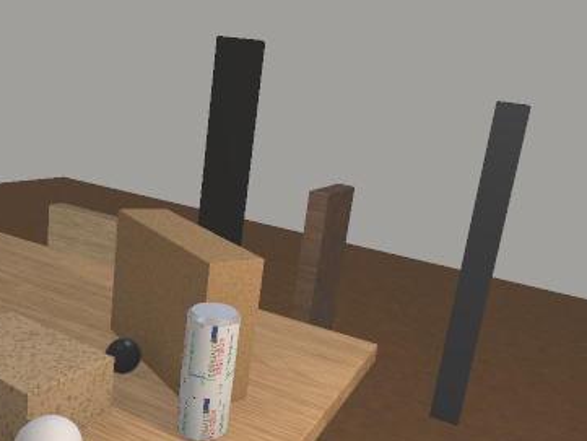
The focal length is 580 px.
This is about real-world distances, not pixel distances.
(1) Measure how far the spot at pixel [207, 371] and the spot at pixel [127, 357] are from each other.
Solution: 159 mm
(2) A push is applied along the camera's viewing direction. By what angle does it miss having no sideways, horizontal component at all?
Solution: 78°
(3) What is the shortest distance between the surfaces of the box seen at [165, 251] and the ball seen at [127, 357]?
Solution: 12 mm
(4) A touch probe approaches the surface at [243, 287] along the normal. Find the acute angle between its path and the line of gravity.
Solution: 90°
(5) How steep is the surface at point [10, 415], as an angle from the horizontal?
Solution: 90°
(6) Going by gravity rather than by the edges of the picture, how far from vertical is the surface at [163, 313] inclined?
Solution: 0°
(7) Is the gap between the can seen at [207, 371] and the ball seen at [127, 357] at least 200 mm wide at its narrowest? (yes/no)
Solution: no
